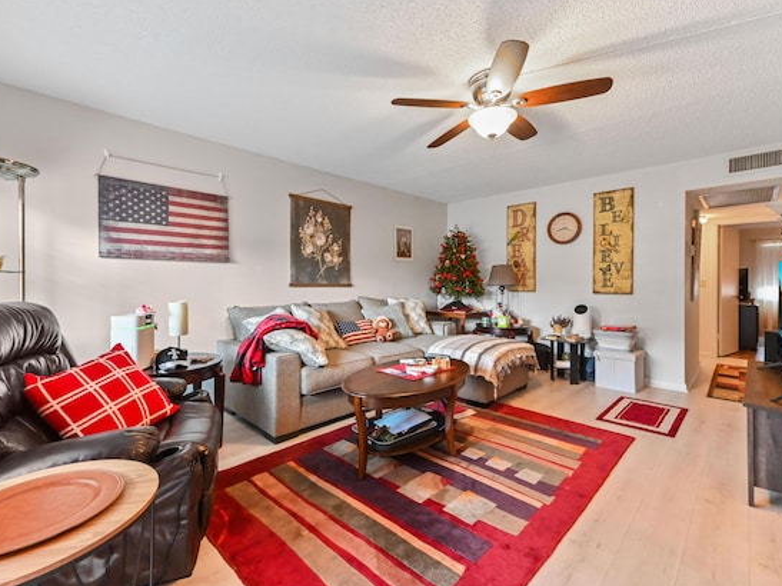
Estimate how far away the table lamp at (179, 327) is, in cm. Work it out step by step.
Edge pixels: (178, 300), (178, 348)
Real size ~ 32.8 cm
Size in pixels = 348 - 300 = 48 px
Focal length ~ 380 px
Distance = focal length * real size / size in pixels = 380 * 32.8 / 48 = 259.7 cm
